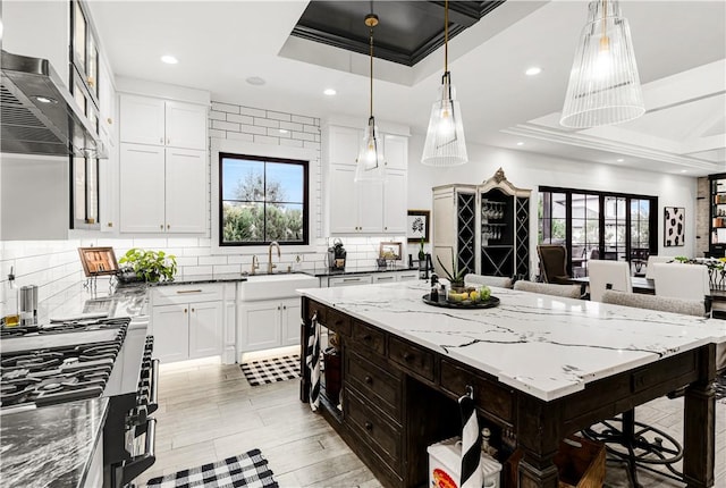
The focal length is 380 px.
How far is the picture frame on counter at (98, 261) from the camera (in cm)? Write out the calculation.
Edges: (80, 261), (117, 261)
Physical span ≈ 29.1 cm
Apparent span = 117 - 80 = 37 px
Distance from the camera = focal length × physical span / apparent span = 380 × 29.1 / 37 = 298.9 cm
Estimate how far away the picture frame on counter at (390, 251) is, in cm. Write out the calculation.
Edges: (379, 251), (401, 251)
Physical span ≈ 32.2 cm
Apparent span = 401 - 379 = 22 px
Distance from the camera = focal length × physical span / apparent span = 380 × 32.2 / 22 = 556.2 cm
